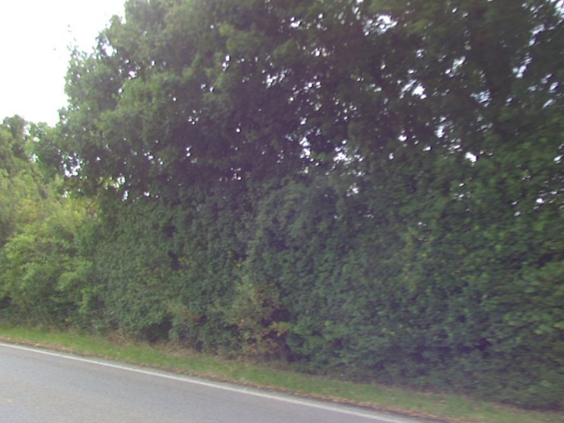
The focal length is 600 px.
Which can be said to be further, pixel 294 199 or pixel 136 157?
pixel 136 157

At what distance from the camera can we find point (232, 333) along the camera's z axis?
10748 millimetres

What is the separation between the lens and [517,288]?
717cm

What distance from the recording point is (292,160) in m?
9.70

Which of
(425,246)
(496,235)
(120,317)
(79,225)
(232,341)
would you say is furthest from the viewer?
(79,225)

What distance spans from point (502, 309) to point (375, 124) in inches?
120

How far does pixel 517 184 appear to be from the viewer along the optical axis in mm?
7111

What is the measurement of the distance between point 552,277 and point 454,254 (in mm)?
1284

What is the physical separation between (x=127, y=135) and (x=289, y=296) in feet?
15.8

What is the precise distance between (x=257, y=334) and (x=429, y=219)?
4313 mm

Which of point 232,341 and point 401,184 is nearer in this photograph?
point 401,184

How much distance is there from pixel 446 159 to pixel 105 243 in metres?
8.25

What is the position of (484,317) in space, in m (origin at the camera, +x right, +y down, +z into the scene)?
(2.54, 1.30, 7.44)

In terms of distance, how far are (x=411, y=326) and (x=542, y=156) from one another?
109 inches

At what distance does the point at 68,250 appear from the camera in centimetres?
1433

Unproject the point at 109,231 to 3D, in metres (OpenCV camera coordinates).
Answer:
(-3.80, 0.45, 13.39)

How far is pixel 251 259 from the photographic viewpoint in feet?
34.3

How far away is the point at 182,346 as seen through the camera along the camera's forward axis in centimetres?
1141

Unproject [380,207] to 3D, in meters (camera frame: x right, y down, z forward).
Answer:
(1.41, -0.05, 8.57)

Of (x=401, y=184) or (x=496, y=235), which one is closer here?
(x=496, y=235)

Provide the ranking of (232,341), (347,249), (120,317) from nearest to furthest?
(347,249) → (232,341) → (120,317)

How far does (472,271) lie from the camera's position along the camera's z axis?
24.9ft

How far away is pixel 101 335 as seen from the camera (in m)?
13.3
